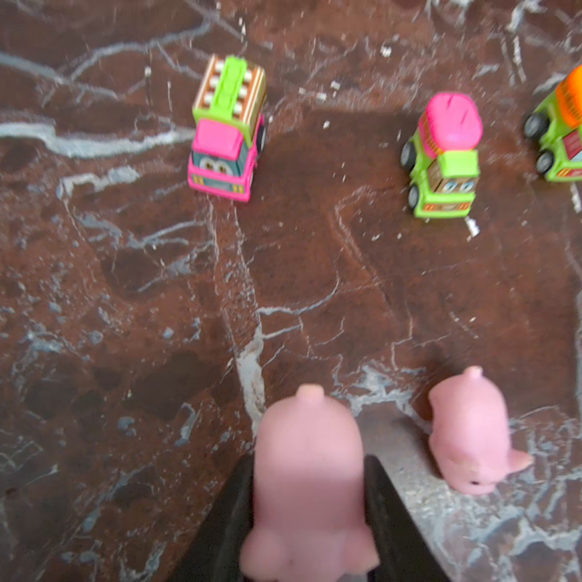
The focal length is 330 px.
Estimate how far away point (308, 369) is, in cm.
15.3
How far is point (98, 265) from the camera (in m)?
0.150
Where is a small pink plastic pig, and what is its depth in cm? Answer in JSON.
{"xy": [310, 540], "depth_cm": 7.5}
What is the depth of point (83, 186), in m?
0.156
